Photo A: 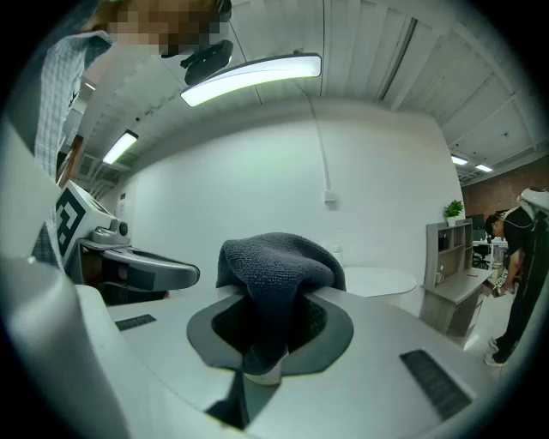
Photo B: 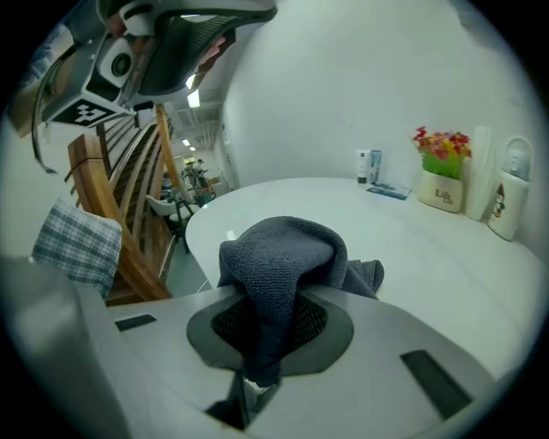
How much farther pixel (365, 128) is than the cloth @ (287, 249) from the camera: 29 centimetres.
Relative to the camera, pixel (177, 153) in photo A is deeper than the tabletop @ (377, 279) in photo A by 88 centimetres.
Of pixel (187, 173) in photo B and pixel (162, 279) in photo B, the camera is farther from pixel (187, 173) in photo B.
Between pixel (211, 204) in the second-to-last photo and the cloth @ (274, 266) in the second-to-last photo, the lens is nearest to the cloth @ (274, 266) in the second-to-last photo.
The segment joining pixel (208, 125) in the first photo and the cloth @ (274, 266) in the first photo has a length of 208 centimetres.
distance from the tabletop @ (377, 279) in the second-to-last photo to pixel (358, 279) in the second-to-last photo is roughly 12 centimetres
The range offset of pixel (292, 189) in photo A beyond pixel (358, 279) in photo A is 45 centimetres.
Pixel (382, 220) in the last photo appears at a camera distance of 20 centimetres.
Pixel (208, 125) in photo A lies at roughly 143 centimetres from the camera.
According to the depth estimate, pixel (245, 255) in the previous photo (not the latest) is 8 centimetres from the camera.
